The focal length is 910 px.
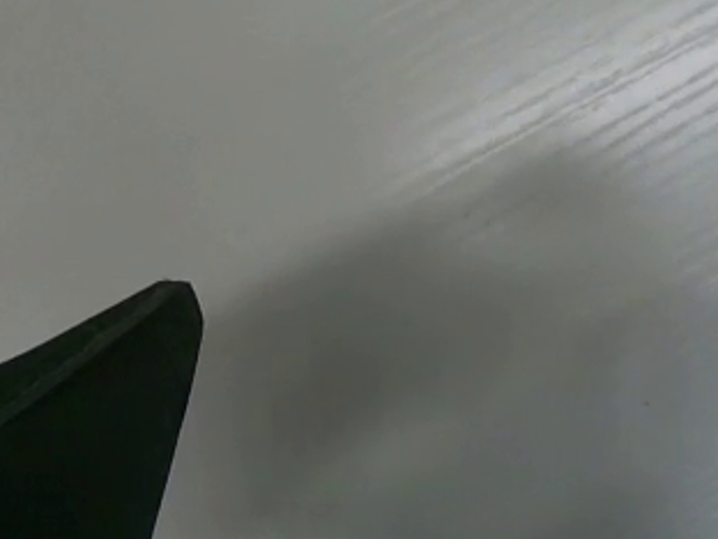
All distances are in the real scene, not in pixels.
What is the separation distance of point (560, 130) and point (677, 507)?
0.313 ft

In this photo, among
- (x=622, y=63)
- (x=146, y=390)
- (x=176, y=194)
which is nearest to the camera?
(x=146, y=390)

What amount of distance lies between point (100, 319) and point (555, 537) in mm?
137

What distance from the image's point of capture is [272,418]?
0.236 meters

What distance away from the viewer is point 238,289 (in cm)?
23.5

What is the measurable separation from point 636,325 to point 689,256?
0.069ft

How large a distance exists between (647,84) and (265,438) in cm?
12.9

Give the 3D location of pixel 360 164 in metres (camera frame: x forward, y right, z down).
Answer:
(0.225, 0.001, -0.026)

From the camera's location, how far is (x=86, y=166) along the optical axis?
24.0 centimetres

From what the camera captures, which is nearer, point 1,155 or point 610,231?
point 610,231

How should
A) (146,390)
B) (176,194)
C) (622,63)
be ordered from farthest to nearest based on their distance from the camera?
(176,194), (622,63), (146,390)

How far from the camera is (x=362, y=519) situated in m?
0.233

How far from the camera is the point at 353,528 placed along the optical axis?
9.21 inches

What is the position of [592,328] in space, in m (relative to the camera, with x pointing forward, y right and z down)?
(0.217, 0.057, 0.014)

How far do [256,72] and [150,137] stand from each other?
3.2 centimetres

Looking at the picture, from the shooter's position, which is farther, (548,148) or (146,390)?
(548,148)

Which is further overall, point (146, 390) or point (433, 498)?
point (433, 498)

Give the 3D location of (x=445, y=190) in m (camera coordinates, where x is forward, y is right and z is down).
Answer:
(0.221, 0.021, -0.020)

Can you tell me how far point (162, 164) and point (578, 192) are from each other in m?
0.105

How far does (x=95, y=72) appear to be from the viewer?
0.238 metres

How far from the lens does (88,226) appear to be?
0.792 feet

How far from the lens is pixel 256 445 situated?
9.34 inches

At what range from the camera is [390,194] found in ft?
0.736
